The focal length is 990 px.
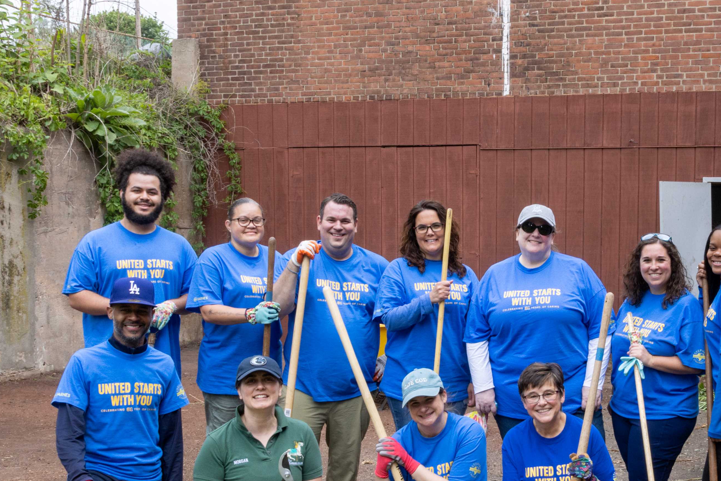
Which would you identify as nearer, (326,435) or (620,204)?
(326,435)

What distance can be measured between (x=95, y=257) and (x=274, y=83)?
25.6 feet

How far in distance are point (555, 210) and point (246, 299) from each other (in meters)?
6.61

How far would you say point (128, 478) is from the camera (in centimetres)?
456

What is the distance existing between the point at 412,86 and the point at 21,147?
441cm

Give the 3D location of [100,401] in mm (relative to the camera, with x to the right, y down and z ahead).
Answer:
(-1147, 726, 4589)

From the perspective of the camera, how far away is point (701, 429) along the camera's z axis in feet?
26.2

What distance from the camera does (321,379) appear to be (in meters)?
5.33

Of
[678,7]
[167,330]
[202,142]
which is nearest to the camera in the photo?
[167,330]

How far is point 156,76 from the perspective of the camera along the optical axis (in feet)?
43.6

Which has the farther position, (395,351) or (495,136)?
(495,136)

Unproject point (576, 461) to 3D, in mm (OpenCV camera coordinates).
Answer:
(956, 982, 4286)

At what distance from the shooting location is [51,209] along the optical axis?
425 inches

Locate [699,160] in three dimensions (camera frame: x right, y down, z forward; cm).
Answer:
(374, -89, 1071)

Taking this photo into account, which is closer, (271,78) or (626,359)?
(626,359)

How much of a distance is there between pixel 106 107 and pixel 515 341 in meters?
7.42

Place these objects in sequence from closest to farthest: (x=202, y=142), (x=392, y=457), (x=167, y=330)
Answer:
(x=392, y=457) → (x=167, y=330) → (x=202, y=142)

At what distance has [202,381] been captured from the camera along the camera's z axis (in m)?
5.57

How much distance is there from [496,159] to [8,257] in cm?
530

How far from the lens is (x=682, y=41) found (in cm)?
1090

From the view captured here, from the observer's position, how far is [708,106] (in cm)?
1066

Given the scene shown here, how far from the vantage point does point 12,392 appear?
32.3ft

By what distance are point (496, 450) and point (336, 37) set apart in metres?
6.45
